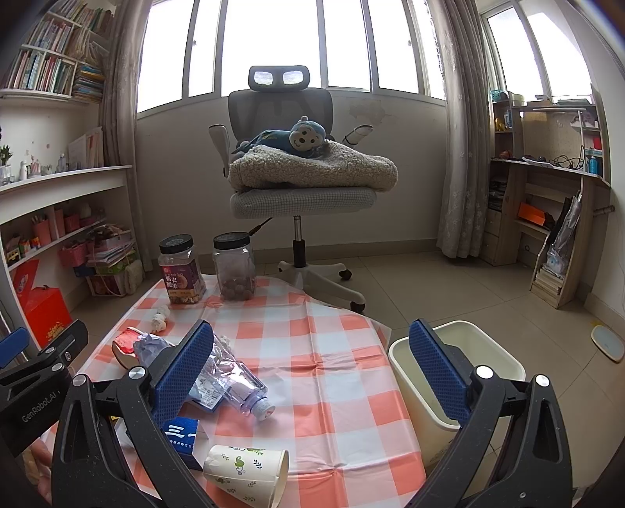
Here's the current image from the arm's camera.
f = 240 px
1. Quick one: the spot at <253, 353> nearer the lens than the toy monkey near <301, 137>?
yes
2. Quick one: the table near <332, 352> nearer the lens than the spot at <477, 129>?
yes
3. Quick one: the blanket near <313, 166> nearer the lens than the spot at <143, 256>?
yes
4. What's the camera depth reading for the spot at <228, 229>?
142.7 centimetres
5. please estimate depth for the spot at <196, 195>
132.2 centimetres
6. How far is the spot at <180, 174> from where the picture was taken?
126.1 centimetres
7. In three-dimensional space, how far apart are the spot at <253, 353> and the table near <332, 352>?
14.6 centimetres
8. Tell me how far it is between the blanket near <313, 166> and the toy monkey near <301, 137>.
12.0 centimetres
